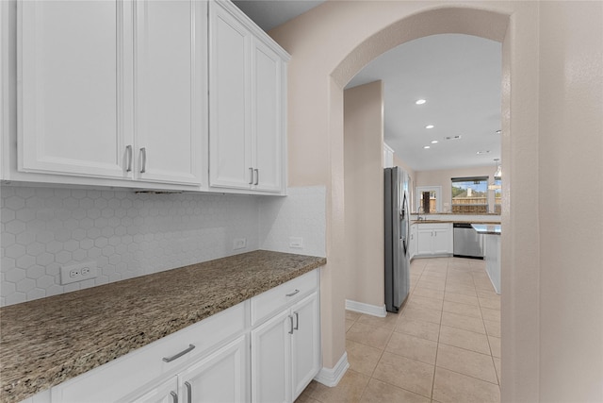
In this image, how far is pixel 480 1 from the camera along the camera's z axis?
4.45ft

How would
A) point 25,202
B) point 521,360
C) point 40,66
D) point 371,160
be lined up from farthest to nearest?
point 371,160
point 521,360
point 25,202
point 40,66

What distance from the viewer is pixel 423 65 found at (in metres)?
2.67

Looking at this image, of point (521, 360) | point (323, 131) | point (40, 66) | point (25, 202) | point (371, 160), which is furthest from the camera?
point (371, 160)

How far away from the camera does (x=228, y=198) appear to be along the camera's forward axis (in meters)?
1.93

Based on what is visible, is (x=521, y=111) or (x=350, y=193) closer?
(x=521, y=111)

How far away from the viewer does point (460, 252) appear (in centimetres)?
625

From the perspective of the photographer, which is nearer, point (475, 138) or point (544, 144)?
point (544, 144)

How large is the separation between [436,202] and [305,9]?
973cm

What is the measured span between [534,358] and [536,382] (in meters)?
0.11

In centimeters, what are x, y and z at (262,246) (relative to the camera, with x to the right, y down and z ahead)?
(-34, 39, 215)

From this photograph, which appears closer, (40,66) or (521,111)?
(40,66)

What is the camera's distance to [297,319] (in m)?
1.54

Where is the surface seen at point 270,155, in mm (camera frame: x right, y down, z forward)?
(-227, -342, 1852)

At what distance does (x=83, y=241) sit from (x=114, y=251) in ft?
0.46

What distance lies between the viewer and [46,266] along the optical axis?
1073mm

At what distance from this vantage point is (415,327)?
2625 millimetres

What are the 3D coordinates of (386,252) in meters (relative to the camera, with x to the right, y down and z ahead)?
(1.03, 0.62, 3.03)

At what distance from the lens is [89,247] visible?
1.20 meters

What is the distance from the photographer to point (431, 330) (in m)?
2.56

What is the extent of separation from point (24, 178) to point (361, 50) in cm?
192

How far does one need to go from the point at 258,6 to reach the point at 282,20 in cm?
24

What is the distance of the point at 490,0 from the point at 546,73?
0.53 metres
